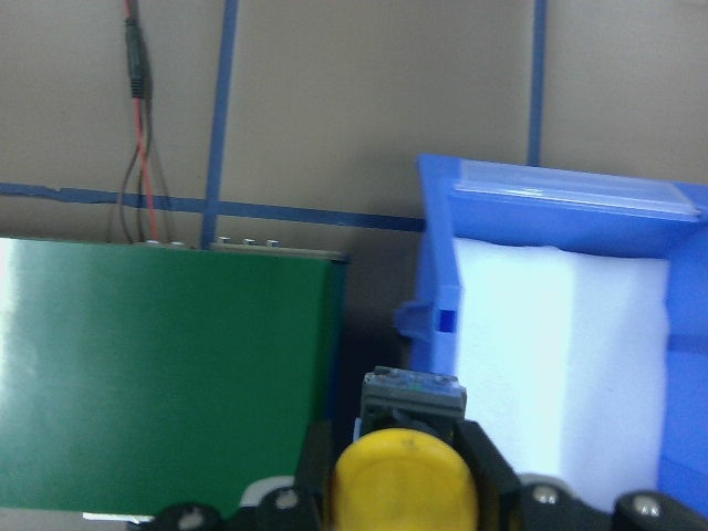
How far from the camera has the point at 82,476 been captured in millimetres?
279

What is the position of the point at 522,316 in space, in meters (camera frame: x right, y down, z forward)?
(0.112, 0.035, 0.346)

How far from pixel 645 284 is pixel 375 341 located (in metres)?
0.191

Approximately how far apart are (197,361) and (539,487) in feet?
0.726

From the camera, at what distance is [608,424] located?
344mm

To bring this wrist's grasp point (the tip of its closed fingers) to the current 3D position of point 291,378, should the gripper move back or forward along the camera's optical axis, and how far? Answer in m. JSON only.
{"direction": "forward", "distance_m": 0.133}

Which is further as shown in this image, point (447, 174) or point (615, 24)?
point (615, 24)

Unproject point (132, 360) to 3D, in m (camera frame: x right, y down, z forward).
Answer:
(-0.126, 0.053, 0.289)

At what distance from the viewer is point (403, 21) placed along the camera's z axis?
0.393 meters

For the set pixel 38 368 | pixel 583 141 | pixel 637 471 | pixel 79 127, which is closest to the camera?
pixel 38 368

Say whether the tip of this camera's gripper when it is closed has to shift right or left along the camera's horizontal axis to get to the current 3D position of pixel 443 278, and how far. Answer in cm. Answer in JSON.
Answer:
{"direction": "right", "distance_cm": 2.9}

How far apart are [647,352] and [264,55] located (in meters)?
0.345

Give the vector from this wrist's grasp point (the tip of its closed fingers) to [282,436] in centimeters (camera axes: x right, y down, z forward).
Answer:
(-5.3, 3.9, 13.0)

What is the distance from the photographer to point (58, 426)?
28.2 cm

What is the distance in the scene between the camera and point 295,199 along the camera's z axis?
14.80 inches

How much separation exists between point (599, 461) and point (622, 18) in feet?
1.104

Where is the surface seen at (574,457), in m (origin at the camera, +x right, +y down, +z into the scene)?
(0.145, 0.127, 0.340)

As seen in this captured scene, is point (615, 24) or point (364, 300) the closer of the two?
point (364, 300)

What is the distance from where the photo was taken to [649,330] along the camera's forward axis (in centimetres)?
35.2

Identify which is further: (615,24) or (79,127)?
(615,24)

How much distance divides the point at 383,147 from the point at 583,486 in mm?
271

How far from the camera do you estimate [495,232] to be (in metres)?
0.347

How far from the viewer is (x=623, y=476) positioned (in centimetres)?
34.2

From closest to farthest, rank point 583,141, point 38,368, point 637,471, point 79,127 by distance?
point 38,368 < point 637,471 < point 79,127 < point 583,141

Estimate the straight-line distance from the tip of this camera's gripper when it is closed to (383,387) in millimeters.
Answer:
23

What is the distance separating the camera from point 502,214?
0.328m

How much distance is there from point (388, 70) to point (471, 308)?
0.189m
